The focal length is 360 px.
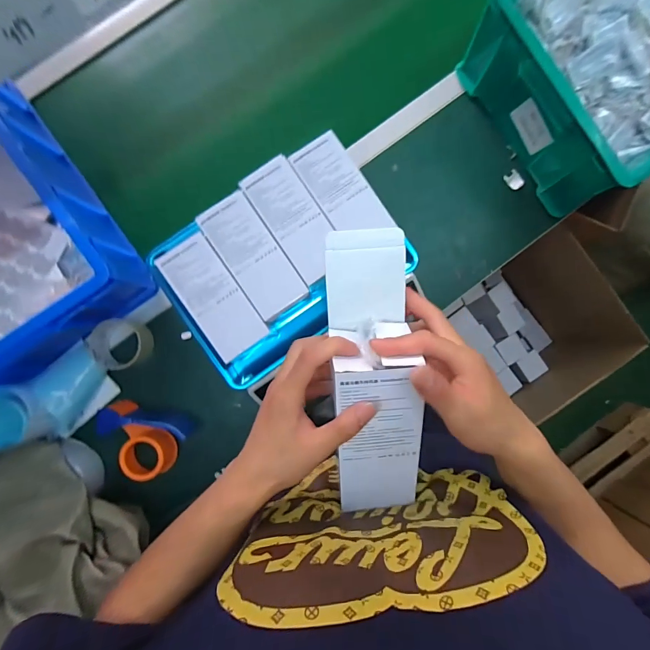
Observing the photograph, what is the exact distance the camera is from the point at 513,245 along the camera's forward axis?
64.4cm

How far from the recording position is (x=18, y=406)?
583 millimetres

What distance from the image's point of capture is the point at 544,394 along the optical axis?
118.5cm

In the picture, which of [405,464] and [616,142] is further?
[616,142]

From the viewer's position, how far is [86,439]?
2.186 ft

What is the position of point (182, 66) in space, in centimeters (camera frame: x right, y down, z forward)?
(-28.7, -52.9, 75.6)

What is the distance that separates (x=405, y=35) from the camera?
74.0 cm

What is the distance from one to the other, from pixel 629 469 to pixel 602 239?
852 millimetres

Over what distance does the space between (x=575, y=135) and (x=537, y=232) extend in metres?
0.179

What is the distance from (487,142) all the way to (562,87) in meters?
0.179

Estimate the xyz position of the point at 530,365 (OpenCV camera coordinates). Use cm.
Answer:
(62.0, 12.3, 104.1)

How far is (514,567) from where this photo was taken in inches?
8.78

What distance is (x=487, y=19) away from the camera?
1.738 feet

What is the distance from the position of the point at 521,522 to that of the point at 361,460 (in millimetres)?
135

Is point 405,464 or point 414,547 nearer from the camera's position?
point 414,547

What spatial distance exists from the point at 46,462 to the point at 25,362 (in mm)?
169

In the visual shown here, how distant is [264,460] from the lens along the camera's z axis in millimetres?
287

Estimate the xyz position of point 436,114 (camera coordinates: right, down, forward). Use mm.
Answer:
(206, -386, 647)

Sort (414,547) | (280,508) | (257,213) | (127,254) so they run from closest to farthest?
(414,547) → (280,508) → (257,213) → (127,254)

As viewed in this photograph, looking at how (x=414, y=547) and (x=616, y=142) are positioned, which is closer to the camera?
(x=414, y=547)

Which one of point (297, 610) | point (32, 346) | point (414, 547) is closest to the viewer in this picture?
point (297, 610)

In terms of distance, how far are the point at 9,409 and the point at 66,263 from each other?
0.248m

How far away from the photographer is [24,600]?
571 mm
